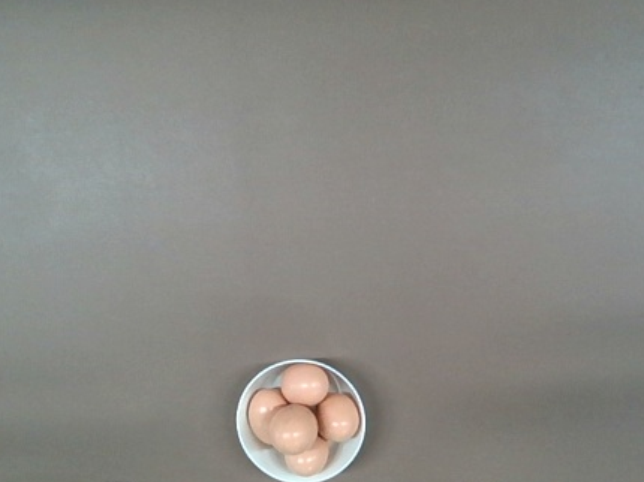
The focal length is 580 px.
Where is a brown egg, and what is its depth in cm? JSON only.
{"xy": [292, 428], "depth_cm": 51.1}
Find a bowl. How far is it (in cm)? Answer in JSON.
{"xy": [267, 458], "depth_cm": 54.2}
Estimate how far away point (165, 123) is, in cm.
54.2
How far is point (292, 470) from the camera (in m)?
0.530
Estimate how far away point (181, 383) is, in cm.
57.6
